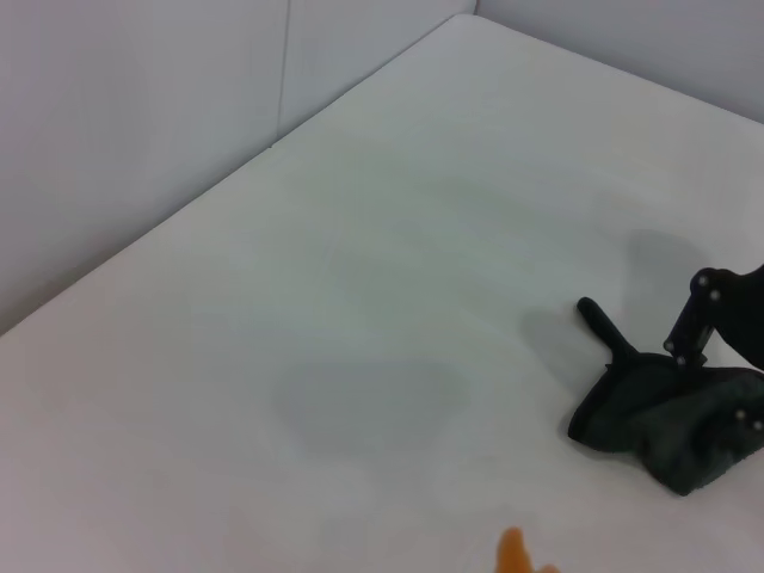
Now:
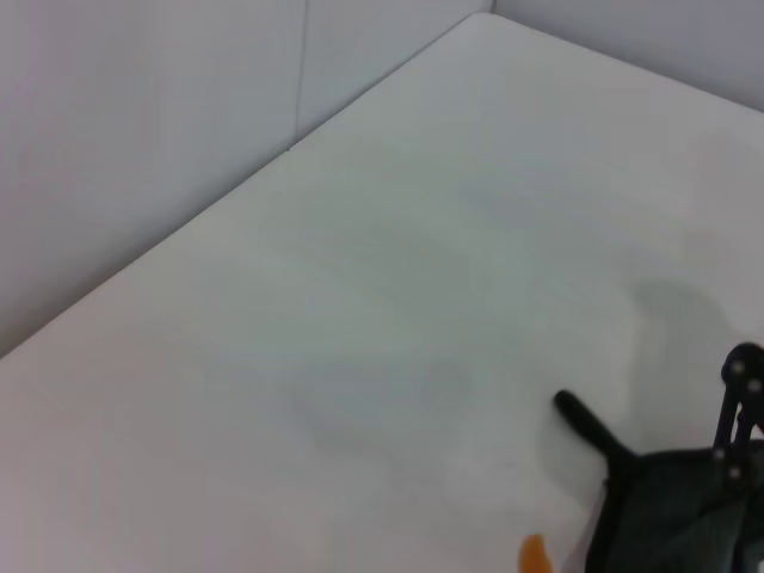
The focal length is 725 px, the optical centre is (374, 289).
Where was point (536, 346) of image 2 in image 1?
[516, 344]
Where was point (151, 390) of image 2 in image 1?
[129, 386]
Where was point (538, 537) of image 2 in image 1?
[518, 532]
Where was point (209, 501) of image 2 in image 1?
[187, 497]
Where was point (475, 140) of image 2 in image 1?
[457, 139]
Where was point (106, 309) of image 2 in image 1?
[85, 305]
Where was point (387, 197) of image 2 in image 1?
[369, 195]
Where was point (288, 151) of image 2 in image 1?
[270, 148]
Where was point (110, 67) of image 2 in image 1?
[89, 60]
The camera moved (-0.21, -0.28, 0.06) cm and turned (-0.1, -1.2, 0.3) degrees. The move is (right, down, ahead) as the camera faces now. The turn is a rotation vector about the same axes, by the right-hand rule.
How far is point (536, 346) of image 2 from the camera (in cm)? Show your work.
In image 1: (516, 344)
Lens distortion: small
Without the rotation = (516, 344) rotated by (0.1, 1.2, -0.3) degrees = (532, 342)
Disparity in x = 532 − 536 = -4 px, too small to triangulate
Estimated depth ≈ 46.0 cm
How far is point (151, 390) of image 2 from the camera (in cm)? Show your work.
In image 1: (129, 386)
Lens distortion: small
Without the rotation = (129, 386) rotated by (0.1, 1.2, -0.3) degrees = (146, 385)
Disparity in x = 146 − 151 = -5 px, too small to triangulate
Estimated depth ≈ 39.2 cm
